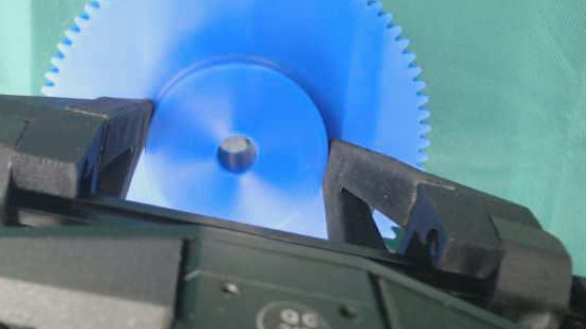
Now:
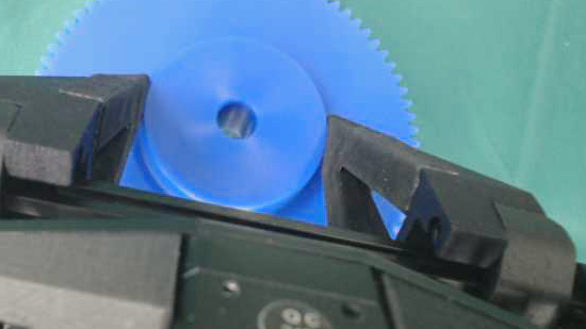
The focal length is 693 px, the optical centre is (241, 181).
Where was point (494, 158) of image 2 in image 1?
[536, 34]
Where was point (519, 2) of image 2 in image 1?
out of view
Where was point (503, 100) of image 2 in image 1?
out of view
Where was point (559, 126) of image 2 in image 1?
out of view
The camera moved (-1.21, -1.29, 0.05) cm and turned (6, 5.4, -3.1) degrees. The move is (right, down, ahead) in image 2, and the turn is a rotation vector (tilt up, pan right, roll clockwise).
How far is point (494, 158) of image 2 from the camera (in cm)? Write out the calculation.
In image 1: (536, 34)
Lens distortion: small
Without the rotation = (536, 34) rotated by (-6, -5.4, 3.1) degrees = (463, 126)
Parallax in y = 126 - 158 = -32 px
Pixels from centre = 126 - 181 = -55 px
Depth = (focal length × move down - pixels from centre × move ahead) / parallax = (693 × (-1.29) - (-55) × 0.05) / (-32) = (-893.97 - (-2.75)) / (-32) = -891.22 / (-32) = 27.9 cm
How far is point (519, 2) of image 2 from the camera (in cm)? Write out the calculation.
In image 1: out of view, so can't triangulate
Depth by eye ≈ 26.2 cm
